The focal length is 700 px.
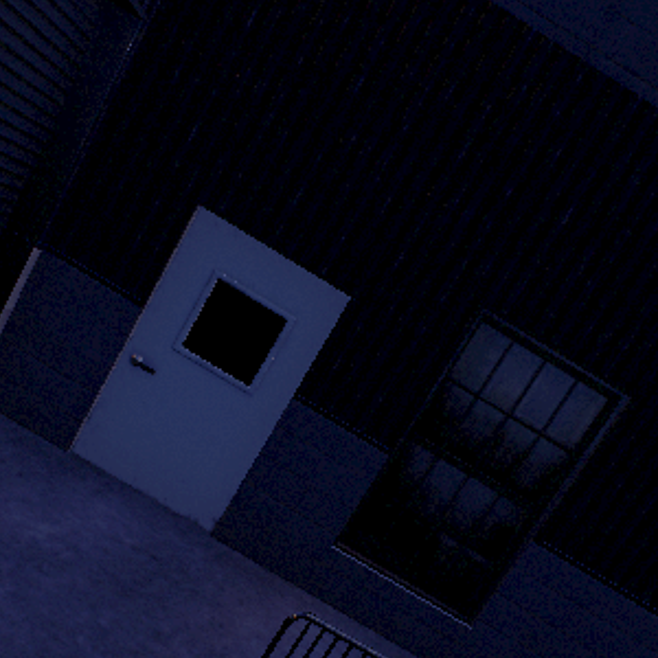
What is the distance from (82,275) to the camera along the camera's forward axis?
6.19 meters

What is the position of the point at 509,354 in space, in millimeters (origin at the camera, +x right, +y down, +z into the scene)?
(1581, 277, 6232)

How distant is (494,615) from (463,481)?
1.27 meters

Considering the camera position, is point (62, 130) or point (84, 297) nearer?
point (62, 130)

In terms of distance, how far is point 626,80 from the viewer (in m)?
6.02

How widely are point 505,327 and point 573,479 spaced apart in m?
1.47

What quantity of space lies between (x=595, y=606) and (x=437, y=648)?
1.48 m

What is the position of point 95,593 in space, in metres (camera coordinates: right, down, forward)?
(-1.53, 1.74, 4.32)

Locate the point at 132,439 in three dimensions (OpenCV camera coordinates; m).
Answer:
(-1.80, 1.05, 6.29)

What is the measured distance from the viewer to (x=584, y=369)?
6.12 m

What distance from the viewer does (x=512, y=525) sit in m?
6.25

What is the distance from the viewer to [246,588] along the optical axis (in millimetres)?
5577

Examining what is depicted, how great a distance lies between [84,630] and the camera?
12.8ft

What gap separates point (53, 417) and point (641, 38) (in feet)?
19.0

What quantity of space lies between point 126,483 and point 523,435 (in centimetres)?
364

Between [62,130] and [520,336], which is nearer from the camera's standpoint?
[62,130]

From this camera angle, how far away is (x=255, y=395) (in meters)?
6.25

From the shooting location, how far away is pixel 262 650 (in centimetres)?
477

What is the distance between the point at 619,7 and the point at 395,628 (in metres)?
5.47

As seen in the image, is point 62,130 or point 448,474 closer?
point 62,130

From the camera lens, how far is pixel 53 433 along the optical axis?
6.22m
